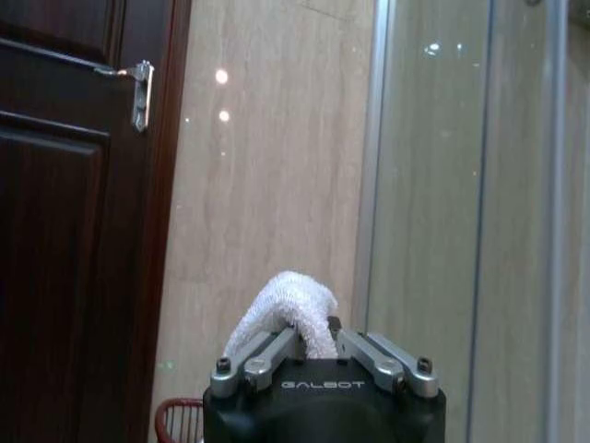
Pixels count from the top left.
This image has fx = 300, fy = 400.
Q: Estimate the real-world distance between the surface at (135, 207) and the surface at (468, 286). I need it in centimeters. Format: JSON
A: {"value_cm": 79.3}
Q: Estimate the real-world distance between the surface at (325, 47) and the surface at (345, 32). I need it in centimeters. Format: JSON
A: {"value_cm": 7.3}
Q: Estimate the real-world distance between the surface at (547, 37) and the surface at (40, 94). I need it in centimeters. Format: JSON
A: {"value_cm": 107.5}
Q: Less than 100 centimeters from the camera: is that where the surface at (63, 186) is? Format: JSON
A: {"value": true}
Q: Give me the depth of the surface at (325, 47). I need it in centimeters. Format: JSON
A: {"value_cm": 86.3}
